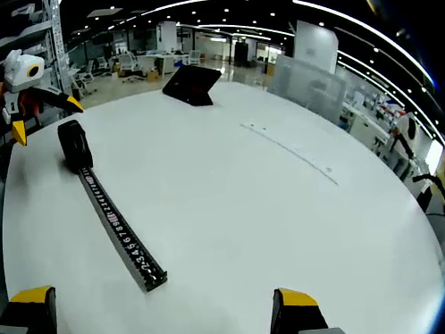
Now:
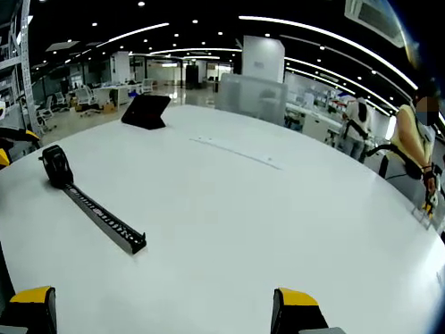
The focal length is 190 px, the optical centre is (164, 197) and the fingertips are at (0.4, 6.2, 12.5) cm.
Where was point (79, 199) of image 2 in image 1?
[93, 191]
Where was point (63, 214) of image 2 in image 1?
[76, 201]
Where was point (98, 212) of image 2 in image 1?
[108, 208]
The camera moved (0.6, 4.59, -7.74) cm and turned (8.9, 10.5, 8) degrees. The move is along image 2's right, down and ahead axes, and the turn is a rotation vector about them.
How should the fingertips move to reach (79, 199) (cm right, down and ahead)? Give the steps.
Match in image 1: (93, 191)
Lens distortion: small
Corrected for the turn = (93, 191) rotated by (-8.9, -10.5, -8) degrees = (51, 235)
Disparity in y = 235 - 199 = 36 px
Pixels from centre = 235 - 197 = 38 px
Depth = (focal length · move down - pixels from centre · move ahead) / disparity = (190 · 4.59 - 38 · (-7.74)) / 36 = (872.1 - (-294.12)) / 36 = 1166.22 / 36 = 32.4 cm
Right of the camera ≈ -15.6 cm
Down from the camera ≈ 0.4 cm
From the fingertips = (right, down, depth) - fingertips = (-15.6, 0.4, 32.4) - (0.4, 6.2, 12.5) = (-16.0, -5.8, 19.9) cm
Is that point where the fingertips would close? no
